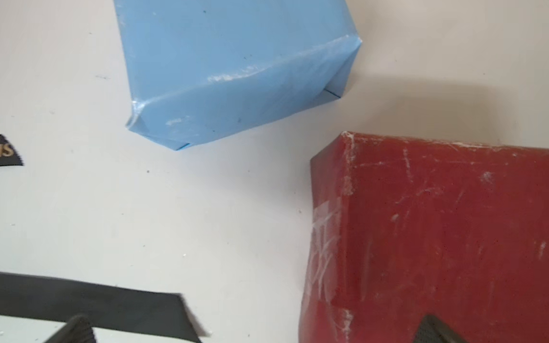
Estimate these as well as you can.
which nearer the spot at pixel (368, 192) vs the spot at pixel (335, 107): The spot at pixel (368, 192)
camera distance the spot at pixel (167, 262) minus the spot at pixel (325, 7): 43 millimeters
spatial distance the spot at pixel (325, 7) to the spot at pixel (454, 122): 145 millimeters
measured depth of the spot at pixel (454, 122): 263 millimeters
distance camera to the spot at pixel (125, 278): 223 millimeters
